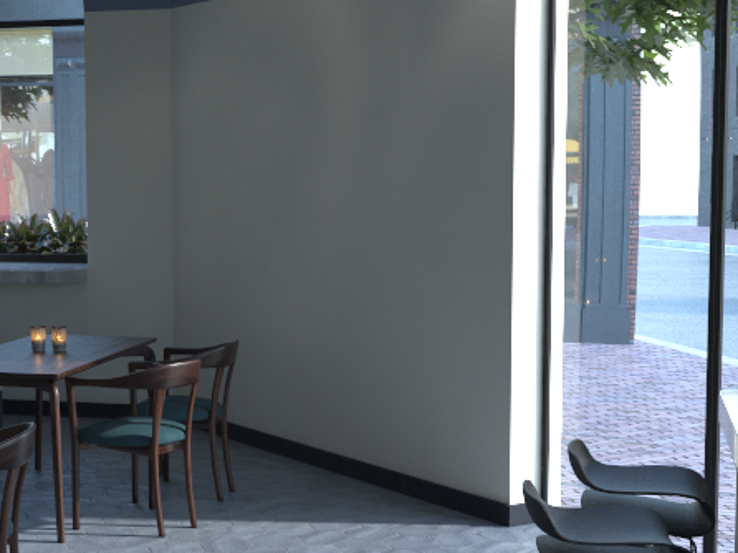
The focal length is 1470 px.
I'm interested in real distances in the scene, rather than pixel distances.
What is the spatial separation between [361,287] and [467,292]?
87 cm

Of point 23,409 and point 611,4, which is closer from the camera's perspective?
point 611,4

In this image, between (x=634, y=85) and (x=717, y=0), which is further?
(x=634, y=85)

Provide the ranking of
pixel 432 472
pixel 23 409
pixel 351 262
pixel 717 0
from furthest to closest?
pixel 23 409 → pixel 351 262 → pixel 432 472 → pixel 717 0

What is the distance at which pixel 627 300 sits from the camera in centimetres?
652

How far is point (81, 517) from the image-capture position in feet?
22.6

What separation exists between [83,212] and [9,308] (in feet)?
2.90

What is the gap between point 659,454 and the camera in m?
6.41

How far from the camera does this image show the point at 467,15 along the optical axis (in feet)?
22.9

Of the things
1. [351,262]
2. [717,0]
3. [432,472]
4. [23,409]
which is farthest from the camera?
[23,409]

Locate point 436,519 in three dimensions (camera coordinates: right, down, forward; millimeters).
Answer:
(313, 1148, 7005)

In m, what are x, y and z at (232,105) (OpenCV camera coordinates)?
(-0.82, -1.03, 8.79)

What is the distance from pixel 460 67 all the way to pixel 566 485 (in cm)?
202

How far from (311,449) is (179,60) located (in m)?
2.75

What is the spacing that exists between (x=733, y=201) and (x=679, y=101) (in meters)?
0.50

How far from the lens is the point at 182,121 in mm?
9311

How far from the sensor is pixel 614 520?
3884 millimetres

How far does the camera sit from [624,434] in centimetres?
657

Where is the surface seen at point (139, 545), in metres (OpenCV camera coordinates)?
(-1.01, 1.19, 6.40)

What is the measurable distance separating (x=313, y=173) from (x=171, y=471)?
1.82 metres

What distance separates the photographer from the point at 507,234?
6.82m

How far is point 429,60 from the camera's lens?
7.23m

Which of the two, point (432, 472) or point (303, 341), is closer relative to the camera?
point (432, 472)
